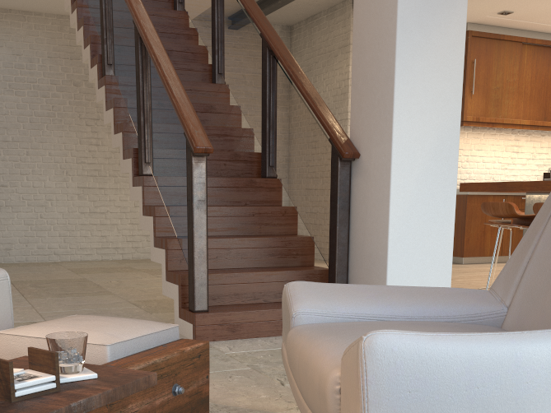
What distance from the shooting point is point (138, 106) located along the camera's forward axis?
16.0ft

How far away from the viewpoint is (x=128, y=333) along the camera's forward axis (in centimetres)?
198

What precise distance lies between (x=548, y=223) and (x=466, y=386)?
89 centimetres

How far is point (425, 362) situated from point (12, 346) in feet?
4.02

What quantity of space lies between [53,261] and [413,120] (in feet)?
19.9

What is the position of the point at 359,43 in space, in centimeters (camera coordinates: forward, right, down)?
(430, 47, -90)

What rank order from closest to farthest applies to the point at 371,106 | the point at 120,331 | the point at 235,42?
the point at 120,331, the point at 371,106, the point at 235,42

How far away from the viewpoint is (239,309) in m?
4.06

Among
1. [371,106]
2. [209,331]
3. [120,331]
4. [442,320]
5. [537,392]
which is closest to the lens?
[537,392]

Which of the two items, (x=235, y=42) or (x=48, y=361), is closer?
(x=48, y=361)

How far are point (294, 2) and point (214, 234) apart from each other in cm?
506

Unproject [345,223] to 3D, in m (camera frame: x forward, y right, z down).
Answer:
(4.33, 0.42, 0.10)

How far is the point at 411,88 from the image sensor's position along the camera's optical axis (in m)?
4.02

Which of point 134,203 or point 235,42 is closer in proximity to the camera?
point 235,42

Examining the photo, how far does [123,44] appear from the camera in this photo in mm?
5353

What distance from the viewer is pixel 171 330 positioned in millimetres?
2128

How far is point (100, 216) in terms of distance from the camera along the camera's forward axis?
9122mm

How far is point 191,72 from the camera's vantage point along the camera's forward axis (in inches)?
245

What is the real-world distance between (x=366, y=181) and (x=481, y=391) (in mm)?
2886

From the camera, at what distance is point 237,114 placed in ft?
19.2

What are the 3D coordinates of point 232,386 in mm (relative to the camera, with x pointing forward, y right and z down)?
(2954, -181, 752)

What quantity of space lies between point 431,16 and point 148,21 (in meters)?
1.81

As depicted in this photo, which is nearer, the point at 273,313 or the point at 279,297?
the point at 273,313
